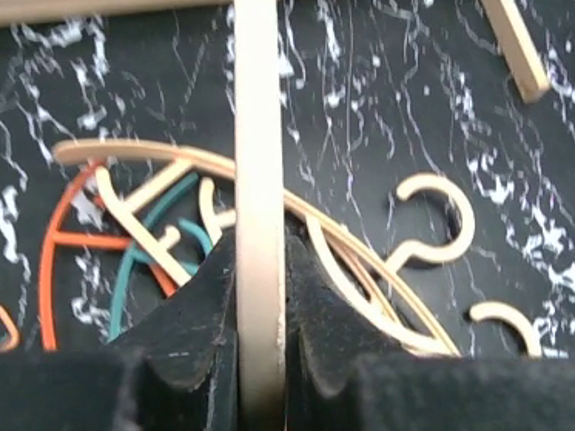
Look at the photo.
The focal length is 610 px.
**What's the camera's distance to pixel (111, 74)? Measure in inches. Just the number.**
18.0

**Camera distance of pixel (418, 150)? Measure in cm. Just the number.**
48.5

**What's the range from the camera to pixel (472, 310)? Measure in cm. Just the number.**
44.2

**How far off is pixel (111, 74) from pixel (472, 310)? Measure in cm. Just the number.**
32.1

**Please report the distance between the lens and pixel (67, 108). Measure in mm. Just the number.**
443

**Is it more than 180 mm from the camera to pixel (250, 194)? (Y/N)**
N.

